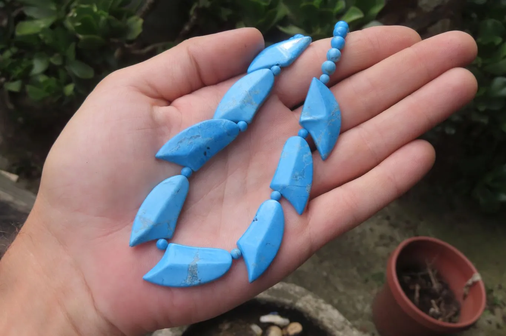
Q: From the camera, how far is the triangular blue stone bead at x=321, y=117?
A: ~9.9 in
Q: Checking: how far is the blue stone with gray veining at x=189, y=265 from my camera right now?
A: ~9.1 in
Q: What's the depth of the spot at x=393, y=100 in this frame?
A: ~10.2 in
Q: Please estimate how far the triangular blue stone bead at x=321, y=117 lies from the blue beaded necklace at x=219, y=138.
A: ~1.7 in
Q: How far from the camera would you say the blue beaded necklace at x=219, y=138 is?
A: ~9.8 in
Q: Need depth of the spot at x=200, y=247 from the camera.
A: ~9.4 in
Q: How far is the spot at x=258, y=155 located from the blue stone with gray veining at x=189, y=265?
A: ~2.3 in
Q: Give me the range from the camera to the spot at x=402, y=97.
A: ~10.2 in
